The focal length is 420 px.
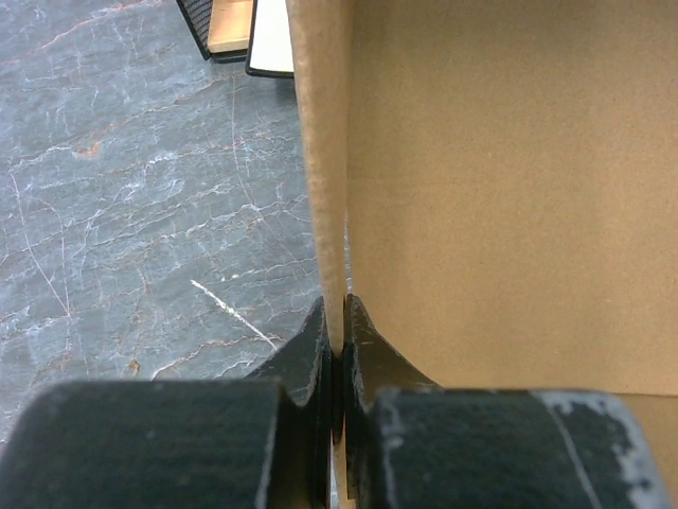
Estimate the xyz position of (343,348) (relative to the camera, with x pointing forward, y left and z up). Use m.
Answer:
(0.098, 0.000, -0.022)

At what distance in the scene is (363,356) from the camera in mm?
91

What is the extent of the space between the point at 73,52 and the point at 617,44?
37.9 centimetres

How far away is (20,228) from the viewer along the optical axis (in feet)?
0.889

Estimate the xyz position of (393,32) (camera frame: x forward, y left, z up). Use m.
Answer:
(0.157, -0.018, 0.085)

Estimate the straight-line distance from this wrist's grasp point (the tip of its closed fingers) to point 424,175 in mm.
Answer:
62

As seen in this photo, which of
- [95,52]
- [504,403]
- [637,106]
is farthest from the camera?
[95,52]

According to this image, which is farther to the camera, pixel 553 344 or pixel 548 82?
pixel 553 344

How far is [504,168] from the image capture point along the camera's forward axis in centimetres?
16.0

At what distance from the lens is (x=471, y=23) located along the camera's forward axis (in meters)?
0.155

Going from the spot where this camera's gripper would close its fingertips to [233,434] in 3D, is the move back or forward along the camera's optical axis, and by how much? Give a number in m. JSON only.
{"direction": "back", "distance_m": 0.117}

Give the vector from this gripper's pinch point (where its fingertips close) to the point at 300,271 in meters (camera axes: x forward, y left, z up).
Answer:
(0.087, 0.024, 0.009)

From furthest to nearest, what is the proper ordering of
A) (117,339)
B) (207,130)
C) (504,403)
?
1. (207,130)
2. (117,339)
3. (504,403)

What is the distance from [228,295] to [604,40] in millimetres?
209

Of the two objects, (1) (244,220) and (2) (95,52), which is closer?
(1) (244,220)

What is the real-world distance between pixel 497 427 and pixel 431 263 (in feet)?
0.455

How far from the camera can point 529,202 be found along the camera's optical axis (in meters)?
0.161

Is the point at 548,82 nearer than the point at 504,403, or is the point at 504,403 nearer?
the point at 504,403

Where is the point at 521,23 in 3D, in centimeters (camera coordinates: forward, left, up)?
(15.3, -6.6, 8.6)

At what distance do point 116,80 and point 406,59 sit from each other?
0.260 meters

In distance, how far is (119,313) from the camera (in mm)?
239

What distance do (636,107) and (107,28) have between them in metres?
0.382

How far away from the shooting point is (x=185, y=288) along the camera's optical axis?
240 mm

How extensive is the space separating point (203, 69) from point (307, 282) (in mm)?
191

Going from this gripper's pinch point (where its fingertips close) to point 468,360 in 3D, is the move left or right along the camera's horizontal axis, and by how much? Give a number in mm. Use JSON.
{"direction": "right", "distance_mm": 55}

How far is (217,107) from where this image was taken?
292 mm

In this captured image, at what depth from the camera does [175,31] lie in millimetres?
329
